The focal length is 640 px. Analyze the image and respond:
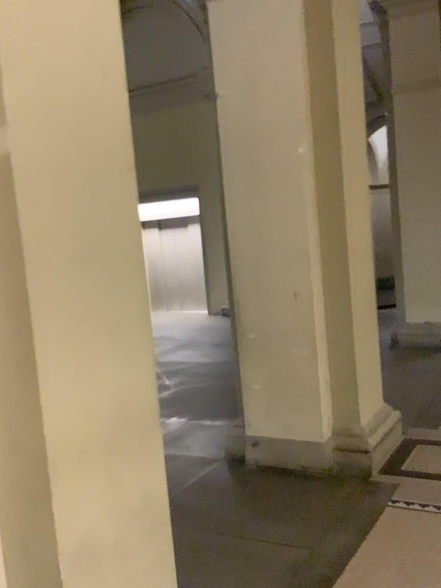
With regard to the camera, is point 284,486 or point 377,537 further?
point 284,486

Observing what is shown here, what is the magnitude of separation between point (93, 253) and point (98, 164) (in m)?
0.28

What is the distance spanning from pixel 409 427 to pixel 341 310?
117 centimetres

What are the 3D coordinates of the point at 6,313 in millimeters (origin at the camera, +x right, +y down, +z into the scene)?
(-583, 53, 1762)

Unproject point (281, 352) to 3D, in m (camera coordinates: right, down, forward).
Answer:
(0.39, 0.37, 4.11)

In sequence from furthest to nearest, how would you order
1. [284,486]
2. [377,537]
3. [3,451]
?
[284,486] → [377,537] → [3,451]

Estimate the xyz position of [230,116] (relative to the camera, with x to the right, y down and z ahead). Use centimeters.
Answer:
(6, -112, 406)

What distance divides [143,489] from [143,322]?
556 millimetres

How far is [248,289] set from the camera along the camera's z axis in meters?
4.14

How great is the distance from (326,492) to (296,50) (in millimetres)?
2630

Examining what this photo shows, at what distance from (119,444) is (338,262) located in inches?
97.4

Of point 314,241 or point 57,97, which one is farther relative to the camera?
point 314,241

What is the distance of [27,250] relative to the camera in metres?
1.73

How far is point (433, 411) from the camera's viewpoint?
4.90 m

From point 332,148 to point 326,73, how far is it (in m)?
0.44

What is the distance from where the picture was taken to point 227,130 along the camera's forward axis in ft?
13.4

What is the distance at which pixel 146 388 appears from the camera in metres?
2.16

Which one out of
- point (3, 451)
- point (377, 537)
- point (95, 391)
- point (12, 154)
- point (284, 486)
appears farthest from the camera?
point (284, 486)

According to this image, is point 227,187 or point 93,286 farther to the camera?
point 227,187

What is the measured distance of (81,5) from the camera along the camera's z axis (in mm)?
1952

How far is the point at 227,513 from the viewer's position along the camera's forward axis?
11.9ft

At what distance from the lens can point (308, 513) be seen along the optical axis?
3.52m

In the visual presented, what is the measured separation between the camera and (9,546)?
6.10 feet
